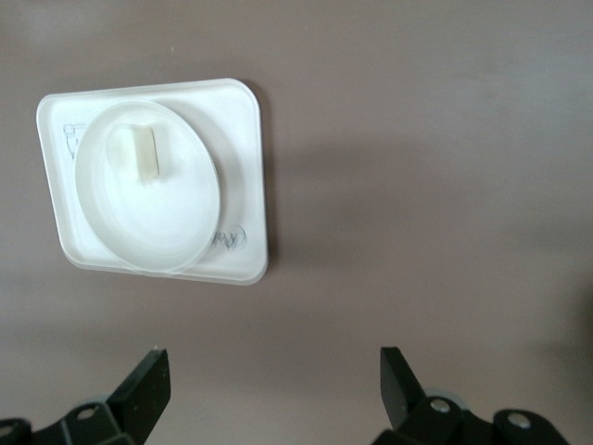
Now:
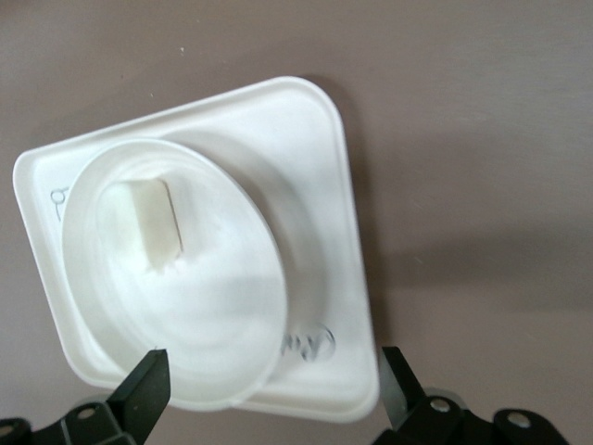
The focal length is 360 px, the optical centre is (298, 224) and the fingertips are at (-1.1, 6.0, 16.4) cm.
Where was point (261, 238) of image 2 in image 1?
[209, 173]
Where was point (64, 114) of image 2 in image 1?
[83, 73]
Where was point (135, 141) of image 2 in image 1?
[138, 101]
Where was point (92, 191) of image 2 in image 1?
[101, 128]
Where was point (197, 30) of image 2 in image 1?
[183, 38]
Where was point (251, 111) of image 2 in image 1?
[211, 95]
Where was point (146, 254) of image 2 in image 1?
[138, 171]
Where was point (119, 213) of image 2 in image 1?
[124, 144]
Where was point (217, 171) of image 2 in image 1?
[187, 127]
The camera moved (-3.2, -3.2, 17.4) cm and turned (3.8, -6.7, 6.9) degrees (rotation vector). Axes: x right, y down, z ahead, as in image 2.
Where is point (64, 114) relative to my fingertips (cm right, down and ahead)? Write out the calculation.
In image 1: (83, 73)
Lens distortion: small
Corrected for the turn = (83, 73) rotated by (-3.8, 6.7, -6.9) degrees = (127, 131)
Parallax in x = 127 - 64 = 63 px
Pixels from centre = 127 - 298 = -171 px
Depth = (focal length * move right - pixels from centre * move ahead) / parallax = (360 * (-3.2) - (-171) * 17.4) / 63 = (-1152 - (-2975.4)) / 63 = 1823.4 / 63 = 28.9 cm
Right of the camera ~ -19.0 cm
Down from the camera ~ -8.9 cm
Offset = (right, down, depth) - fingertips = (-19.0, -8.9, 28.9) - (-1.1, 6.0, 16.4) = (-17.9, -14.9, 12.5) cm
If I closed now, would that point be between the fingertips? no
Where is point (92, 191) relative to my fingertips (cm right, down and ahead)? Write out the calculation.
In image 1: (101, 128)
Lens distortion: small
Corrected for the turn = (101, 128) rotated by (-3.8, 6.7, -6.9) degrees = (147, 178)
Parallax in x = 147 - 92 = 55 px
Pixels from centre = 147 - 298 = -151 px
Depth = (focal length * move right - pixels from centre * move ahead) / parallax = (360 * (-3.2) - (-151) * 17.4) / 55 = (-1152 - (-2627.4)) / 55 = 1475.4 / 55 = 26.8 cm
Right of the camera ~ -15.5 cm
Down from the camera ~ -2.5 cm
Offset = (right, down, depth) - fingertips = (-15.5, -2.5, 26.8) - (-1.1, 6.0, 16.4) = (-14.4, -8.5, 10.4) cm
If I closed now, would that point be between the fingertips? no
